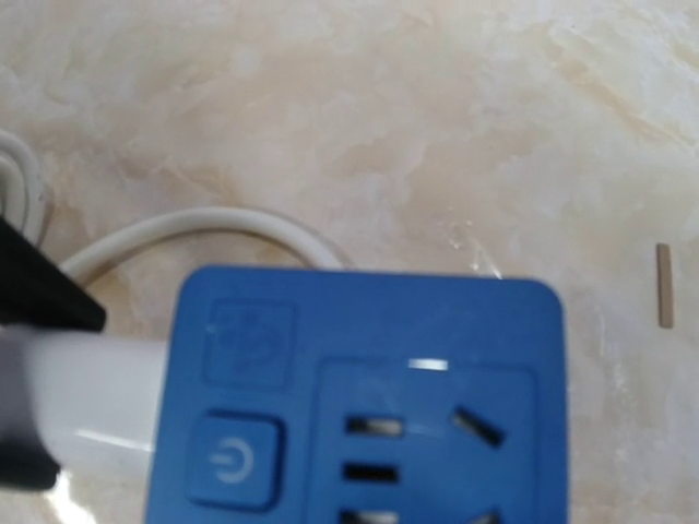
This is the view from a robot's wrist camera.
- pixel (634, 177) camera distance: 19 centimeters
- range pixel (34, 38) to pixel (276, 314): 23 centimeters
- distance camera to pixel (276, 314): 8 centimeters
